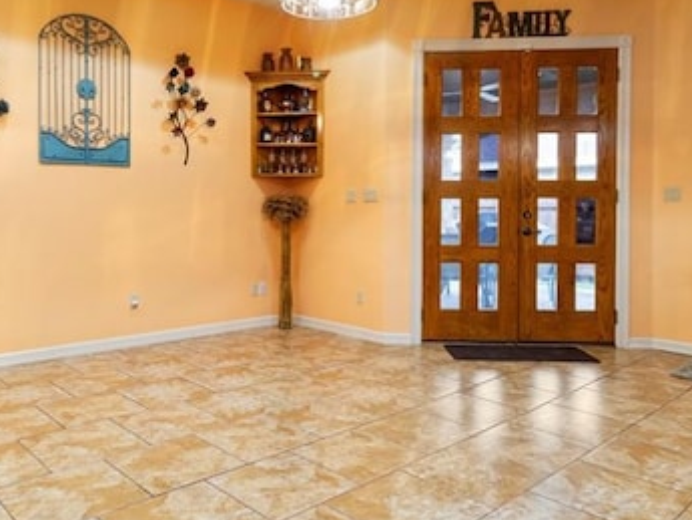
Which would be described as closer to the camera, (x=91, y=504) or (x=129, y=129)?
(x=91, y=504)

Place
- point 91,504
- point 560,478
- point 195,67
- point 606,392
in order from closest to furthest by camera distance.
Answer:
1. point 91,504
2. point 560,478
3. point 606,392
4. point 195,67

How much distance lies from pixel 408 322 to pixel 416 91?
1.95 metres

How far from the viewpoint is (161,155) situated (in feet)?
15.5

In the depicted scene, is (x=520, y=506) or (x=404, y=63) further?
(x=404, y=63)

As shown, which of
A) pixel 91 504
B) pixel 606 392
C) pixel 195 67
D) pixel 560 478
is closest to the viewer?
pixel 91 504

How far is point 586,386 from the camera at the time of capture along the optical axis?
4060 mm

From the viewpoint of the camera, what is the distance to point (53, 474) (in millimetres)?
2458

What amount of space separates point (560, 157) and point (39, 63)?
13.6 ft

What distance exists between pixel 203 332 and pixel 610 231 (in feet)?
11.5

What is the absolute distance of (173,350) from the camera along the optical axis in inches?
182

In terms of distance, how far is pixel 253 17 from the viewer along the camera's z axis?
207 inches

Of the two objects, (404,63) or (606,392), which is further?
(404,63)

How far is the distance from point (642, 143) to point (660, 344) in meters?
1.62

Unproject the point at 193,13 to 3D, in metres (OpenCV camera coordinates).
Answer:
(-1.33, -2.15, 4.83)

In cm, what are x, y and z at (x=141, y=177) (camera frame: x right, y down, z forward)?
(-169, -68, 463)

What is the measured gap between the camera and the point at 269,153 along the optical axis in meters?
5.42

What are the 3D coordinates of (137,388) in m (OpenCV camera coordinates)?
(-1.33, 0.80, 3.64)

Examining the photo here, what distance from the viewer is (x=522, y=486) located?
2.61 meters

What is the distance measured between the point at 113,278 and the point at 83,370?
2.73ft

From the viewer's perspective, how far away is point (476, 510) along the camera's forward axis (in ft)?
7.83

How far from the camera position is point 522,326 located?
16.9ft

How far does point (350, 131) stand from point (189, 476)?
3.48 meters
